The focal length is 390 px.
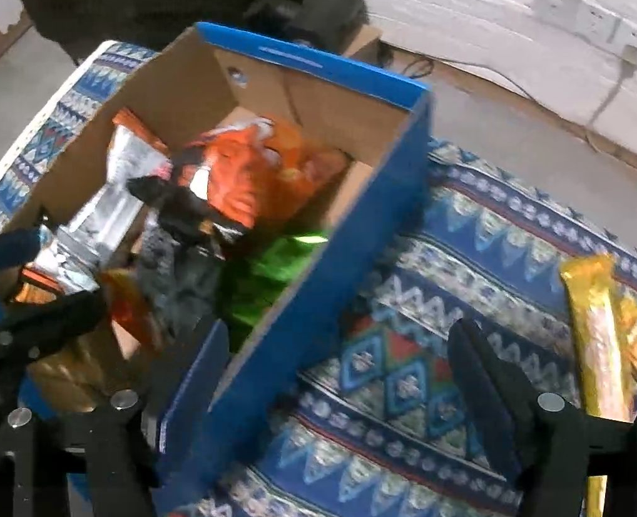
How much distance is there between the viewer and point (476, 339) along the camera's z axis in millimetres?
97

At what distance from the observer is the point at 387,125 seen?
256 mm

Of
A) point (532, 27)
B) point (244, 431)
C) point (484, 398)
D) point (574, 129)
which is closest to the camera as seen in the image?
point (484, 398)

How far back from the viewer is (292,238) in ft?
0.82

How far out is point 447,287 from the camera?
0.26 m

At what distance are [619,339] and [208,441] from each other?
0.27m

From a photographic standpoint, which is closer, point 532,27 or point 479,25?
point 532,27

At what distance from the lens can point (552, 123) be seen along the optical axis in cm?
73.9

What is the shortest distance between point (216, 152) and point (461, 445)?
0.25 m

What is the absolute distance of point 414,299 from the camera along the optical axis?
262 mm

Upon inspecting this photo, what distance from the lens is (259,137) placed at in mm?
234

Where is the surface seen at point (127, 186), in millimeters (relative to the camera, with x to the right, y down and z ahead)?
(-125, -45, 228)

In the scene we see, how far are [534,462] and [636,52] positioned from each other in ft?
2.63

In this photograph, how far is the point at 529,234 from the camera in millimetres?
272

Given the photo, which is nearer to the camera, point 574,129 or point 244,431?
point 244,431

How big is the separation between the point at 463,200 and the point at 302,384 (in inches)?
7.20

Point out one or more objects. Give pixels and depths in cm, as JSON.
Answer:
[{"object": "blue patterned cloth", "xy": [415, 385], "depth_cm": 24.7}]

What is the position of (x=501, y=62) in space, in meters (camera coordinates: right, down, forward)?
(0.405, -0.431, 0.707)
